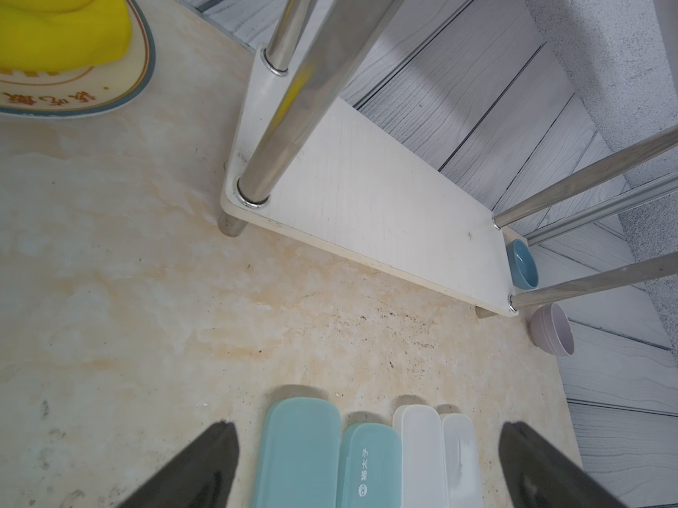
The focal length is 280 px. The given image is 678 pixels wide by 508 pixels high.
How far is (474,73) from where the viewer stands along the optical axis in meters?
0.451

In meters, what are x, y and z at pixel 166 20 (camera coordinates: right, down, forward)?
(-0.183, -0.234, 0.335)

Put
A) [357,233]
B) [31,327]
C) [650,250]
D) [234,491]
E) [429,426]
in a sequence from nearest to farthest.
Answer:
[31,327] < [234,491] < [357,233] < [429,426] < [650,250]

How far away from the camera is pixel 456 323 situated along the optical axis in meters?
0.468

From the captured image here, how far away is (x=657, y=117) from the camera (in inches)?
19.03

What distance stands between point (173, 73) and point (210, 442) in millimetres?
354

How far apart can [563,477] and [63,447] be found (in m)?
0.267

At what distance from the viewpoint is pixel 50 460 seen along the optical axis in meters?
0.182

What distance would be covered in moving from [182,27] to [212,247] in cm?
24.4

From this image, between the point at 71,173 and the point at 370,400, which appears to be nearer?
the point at 71,173

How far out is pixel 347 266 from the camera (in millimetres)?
371

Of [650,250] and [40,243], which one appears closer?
[40,243]

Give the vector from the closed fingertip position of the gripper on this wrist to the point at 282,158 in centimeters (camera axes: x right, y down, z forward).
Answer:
(-4.5, -11.6, 11.0)

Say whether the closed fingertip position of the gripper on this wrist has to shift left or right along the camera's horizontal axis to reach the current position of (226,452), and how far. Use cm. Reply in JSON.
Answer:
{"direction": "left", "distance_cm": 4.2}

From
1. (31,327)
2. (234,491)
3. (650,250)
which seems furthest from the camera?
(650,250)

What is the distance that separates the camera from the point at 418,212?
391 millimetres

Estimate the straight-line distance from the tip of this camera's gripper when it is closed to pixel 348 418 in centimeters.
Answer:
24.0

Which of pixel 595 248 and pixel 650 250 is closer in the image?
pixel 650 250

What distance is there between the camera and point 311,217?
278mm

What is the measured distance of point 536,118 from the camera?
0.513 m

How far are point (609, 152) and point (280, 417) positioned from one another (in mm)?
772

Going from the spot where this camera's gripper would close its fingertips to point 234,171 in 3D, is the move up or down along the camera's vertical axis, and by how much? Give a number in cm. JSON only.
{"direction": "up", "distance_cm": 11.9}

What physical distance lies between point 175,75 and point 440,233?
361 millimetres

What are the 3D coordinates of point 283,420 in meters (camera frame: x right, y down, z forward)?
(-0.048, 0.139, 0.250)

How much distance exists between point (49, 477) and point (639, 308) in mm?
971

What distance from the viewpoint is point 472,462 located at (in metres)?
0.363

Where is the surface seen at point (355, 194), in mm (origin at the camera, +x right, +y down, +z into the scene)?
(21, -63, 328)
